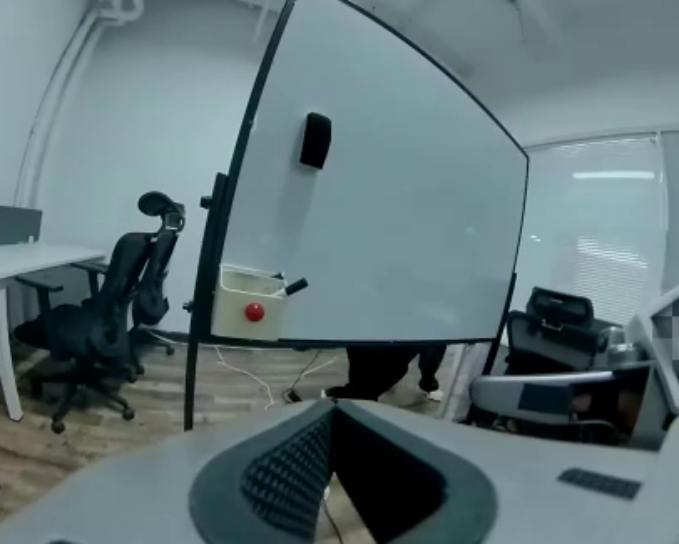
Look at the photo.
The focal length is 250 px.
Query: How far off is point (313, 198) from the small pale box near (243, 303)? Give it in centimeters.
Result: 27.1 cm
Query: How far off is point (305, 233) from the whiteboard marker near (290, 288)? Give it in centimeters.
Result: 15.6 cm
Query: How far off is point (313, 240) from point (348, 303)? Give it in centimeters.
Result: 18.2 cm
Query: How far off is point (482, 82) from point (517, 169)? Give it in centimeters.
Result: 237.8 cm
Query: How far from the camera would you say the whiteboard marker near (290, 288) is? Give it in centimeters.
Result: 42.3 cm
